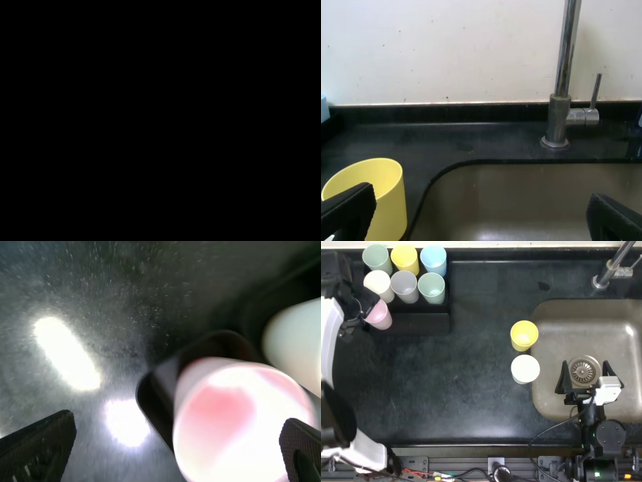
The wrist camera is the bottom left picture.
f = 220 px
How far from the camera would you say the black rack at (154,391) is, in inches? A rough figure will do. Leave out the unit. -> 7
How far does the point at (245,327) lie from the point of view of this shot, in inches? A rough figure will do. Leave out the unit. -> 8
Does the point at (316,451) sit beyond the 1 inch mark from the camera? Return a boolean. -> True
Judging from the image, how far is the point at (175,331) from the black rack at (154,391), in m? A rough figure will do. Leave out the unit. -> 0.06
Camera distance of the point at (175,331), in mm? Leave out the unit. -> 187
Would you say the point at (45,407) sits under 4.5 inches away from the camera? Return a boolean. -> False
